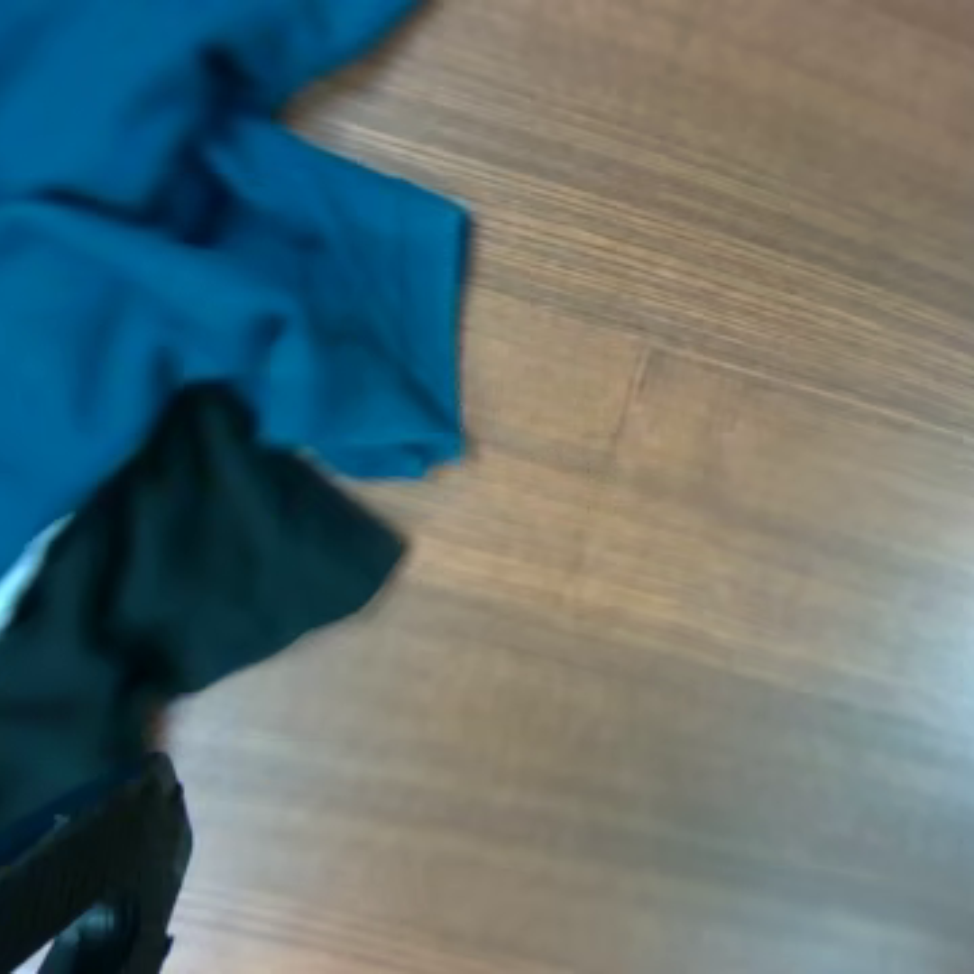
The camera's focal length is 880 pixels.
1. How far would the fingers have to move in a straight line to touch the deep-blue garment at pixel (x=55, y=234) in inches?
9 in
